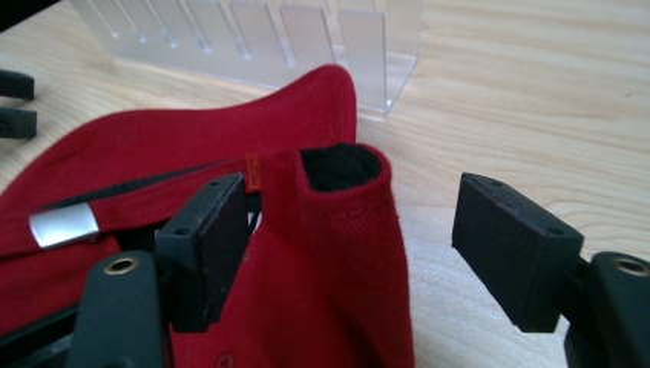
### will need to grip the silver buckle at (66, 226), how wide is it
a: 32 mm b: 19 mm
b

